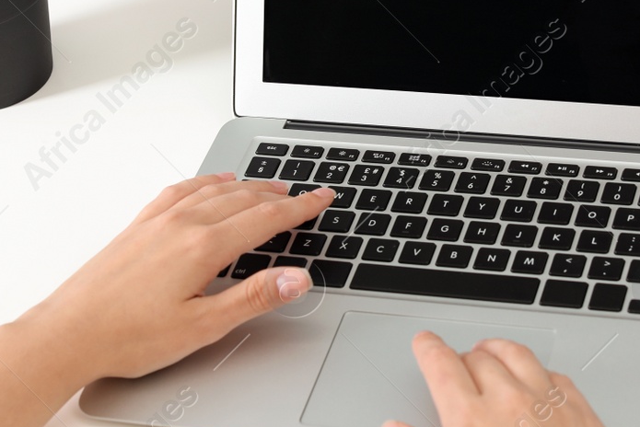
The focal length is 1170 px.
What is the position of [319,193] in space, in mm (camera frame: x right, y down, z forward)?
(0, -14, 791)

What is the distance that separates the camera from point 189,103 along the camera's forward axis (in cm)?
96

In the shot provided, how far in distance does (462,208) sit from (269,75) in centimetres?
21

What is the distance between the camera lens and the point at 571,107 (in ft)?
2.71

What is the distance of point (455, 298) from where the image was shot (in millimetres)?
728

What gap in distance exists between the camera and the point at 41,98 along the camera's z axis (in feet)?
3.26

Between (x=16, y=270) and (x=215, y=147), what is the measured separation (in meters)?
0.17

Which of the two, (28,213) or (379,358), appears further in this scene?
(28,213)

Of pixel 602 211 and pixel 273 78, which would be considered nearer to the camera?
pixel 602 211

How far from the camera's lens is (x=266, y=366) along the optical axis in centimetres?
71

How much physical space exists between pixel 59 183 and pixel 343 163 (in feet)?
0.71

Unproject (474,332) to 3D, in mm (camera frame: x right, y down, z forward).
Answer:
(93, 72, 707)

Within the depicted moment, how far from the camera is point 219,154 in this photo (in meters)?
0.89

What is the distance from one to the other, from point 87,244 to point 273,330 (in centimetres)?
18

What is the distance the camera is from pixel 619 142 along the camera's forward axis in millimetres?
820

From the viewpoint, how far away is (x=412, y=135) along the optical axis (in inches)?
34.3

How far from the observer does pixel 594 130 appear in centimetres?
82

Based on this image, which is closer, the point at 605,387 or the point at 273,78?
the point at 605,387

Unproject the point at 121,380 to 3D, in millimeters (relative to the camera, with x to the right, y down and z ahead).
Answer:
(-115, 97, 720)

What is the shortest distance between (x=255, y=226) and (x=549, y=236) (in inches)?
7.4

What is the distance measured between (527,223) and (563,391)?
164 mm
